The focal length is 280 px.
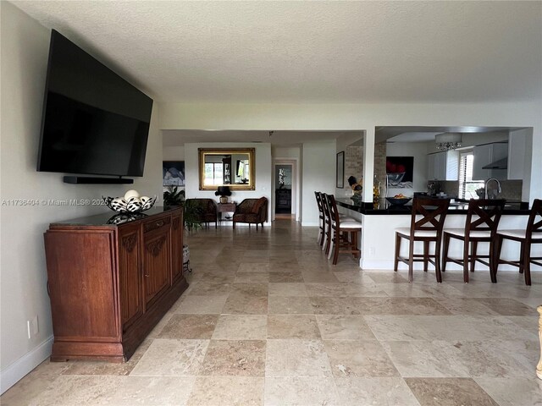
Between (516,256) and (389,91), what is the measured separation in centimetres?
303

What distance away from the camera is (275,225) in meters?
7.93

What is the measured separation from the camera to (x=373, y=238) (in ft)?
13.0

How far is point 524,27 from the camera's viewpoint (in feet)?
6.34

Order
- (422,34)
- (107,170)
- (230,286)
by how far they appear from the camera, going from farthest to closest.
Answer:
1. (230,286)
2. (107,170)
3. (422,34)

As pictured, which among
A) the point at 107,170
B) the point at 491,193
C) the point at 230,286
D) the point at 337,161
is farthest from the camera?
the point at 337,161

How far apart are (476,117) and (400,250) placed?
212 cm

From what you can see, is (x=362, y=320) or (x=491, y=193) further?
(x=491, y=193)

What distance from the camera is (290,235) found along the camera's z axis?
640 cm

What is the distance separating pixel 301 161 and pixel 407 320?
6152 mm

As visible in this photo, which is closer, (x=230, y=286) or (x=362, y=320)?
(x=362, y=320)

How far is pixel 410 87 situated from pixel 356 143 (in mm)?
2538

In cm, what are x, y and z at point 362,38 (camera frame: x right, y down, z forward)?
(68, -123, 207)

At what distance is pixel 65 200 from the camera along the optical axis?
6.93ft

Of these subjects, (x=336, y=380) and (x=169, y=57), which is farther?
(x=169, y=57)

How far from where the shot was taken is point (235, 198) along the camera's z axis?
314 inches

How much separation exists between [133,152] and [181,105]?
1413 millimetres

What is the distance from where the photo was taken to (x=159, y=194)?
3.90 m

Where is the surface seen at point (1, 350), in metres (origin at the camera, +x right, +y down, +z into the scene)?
(-1.53, 0.84, 1.58)

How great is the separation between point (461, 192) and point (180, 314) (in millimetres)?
7216

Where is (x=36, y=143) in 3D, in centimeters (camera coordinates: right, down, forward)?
(-155, -40, 184)

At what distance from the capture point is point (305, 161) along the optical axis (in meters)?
7.83

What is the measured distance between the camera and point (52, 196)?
6.50 feet
